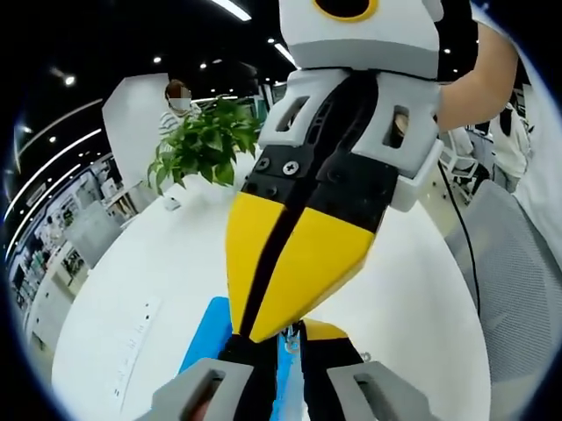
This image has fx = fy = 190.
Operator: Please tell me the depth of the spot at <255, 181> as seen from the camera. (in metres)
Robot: approximately 0.060 m
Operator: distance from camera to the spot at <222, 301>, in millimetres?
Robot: approximately 225 mm
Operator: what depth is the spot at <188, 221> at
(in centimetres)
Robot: approximately 52.7 cm
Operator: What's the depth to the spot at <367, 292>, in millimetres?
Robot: approximately 249 mm
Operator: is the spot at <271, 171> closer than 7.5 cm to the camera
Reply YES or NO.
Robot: YES
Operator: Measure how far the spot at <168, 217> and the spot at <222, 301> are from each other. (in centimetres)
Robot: approximately 55.0 cm
